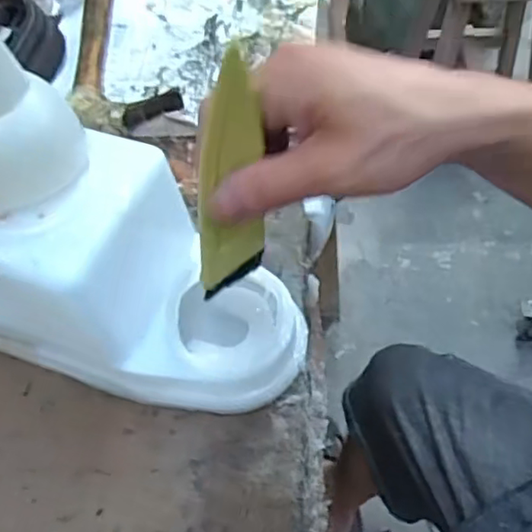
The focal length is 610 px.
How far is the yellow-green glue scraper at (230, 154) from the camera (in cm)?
27.5
